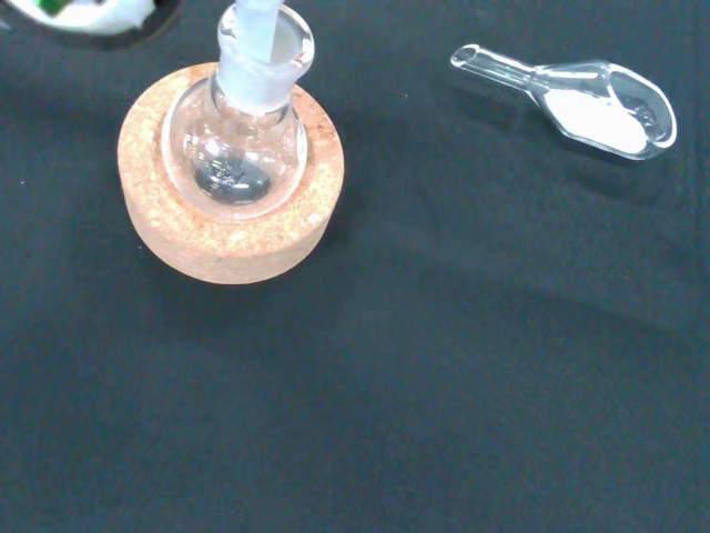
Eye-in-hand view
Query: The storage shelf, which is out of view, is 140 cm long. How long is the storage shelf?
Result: The storage shelf is 140 cm long.
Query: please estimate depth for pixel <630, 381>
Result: Roughly 10.9 in
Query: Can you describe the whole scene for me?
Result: A clear round-bottom flask sits in a cork ring on a dark surface, with a frosted piece in its neck. To the upper right lies a clear glass scoop-like vessel holding something white. Part of a blurry object with white and green on it shows at the top left corner.
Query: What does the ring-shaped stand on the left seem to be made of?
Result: It seems to be made of cork.
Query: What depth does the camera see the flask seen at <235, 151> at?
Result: Roughly 8.8 in
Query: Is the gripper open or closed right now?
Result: I can't tell, because the gripper's fingers aren't clearly visible in this view.
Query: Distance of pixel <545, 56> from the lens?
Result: Roughly 13.1 in
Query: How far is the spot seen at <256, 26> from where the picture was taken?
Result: Roughly 7.2 in
